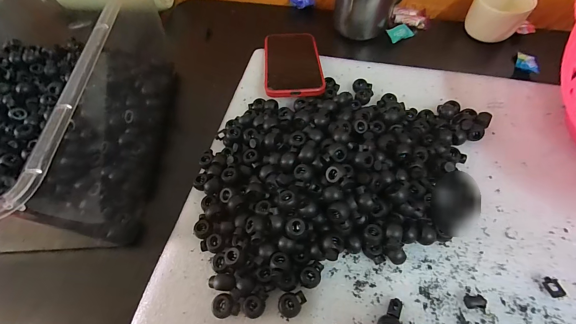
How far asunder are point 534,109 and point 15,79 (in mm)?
599

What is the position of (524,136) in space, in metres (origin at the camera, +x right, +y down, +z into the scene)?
(0.254, -0.027, 0.297)

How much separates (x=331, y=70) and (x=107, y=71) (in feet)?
0.910

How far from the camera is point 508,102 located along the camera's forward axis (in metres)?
0.319

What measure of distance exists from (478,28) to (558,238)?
280 millimetres

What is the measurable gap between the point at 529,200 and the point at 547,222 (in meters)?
0.023

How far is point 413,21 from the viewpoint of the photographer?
404 millimetres

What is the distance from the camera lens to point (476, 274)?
0.232 metres

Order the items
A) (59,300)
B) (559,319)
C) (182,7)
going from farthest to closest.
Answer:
(182,7)
(59,300)
(559,319)

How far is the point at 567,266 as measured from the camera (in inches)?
9.09

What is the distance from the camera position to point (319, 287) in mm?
234

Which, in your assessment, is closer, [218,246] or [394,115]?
[218,246]

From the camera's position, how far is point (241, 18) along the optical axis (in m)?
0.458

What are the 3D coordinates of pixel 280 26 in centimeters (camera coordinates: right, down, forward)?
(-1.2, -22.3, 45.6)

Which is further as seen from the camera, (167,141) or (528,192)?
(167,141)

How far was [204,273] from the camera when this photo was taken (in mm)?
247

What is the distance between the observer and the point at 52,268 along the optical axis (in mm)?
269

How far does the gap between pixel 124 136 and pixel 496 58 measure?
19.09 inches

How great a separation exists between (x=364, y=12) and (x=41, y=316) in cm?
48.4

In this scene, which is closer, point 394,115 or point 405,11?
point 394,115

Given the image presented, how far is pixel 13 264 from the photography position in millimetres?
269

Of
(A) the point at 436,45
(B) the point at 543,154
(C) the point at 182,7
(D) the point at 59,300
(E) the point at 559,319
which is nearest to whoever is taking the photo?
(E) the point at 559,319

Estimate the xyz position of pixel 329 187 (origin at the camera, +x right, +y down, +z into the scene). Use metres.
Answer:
(0.035, 0.022, 0.233)
